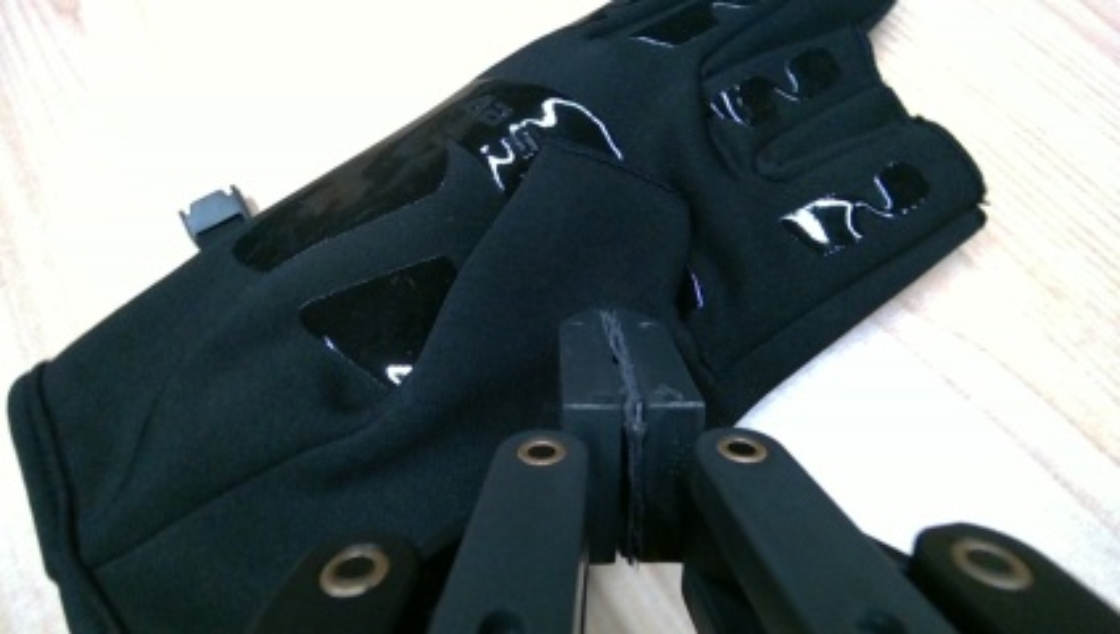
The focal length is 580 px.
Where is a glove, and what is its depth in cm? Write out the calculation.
Pixel: (682, 170)
Edge pixels: (43, 550), (891, 92)
Apparent size = sqrt((891 - 43)**2 + (550 - 92)**2) = 964 px
True size ~ 18.9 cm
Distance = focal length * true size / apparent size = 580 * 18.9 / 964 = 11.4 cm
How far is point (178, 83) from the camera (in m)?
0.147
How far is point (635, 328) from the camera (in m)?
0.089
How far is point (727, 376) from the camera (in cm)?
9.7
